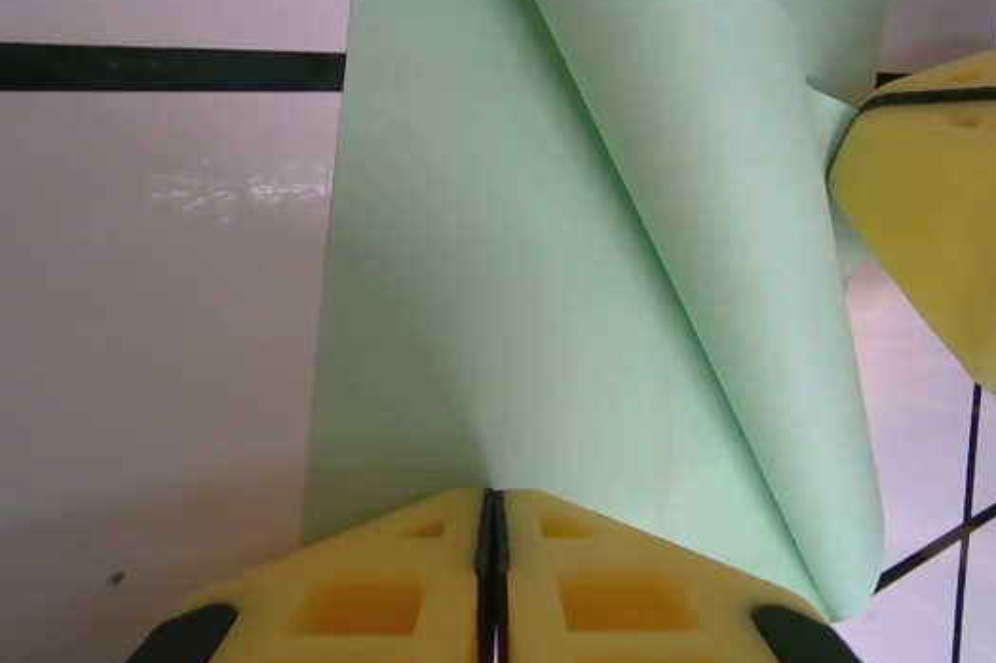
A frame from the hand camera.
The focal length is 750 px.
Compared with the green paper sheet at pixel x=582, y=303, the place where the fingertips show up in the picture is lower.
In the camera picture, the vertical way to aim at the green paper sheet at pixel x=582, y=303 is up.
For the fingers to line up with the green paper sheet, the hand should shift 1 cm to the right.
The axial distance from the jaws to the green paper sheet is 2 cm.
